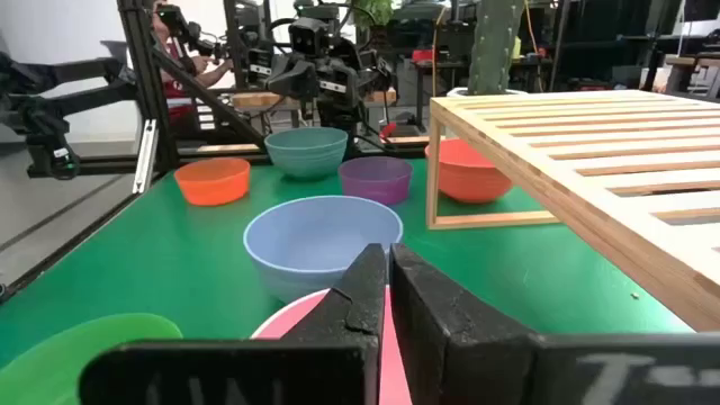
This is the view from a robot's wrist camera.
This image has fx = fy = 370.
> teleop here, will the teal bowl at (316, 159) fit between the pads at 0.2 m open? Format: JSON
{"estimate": true}
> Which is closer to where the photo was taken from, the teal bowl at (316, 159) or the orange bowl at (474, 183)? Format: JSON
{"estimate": "orange bowl"}
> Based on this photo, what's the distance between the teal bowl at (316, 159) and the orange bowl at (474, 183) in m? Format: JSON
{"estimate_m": 0.249}
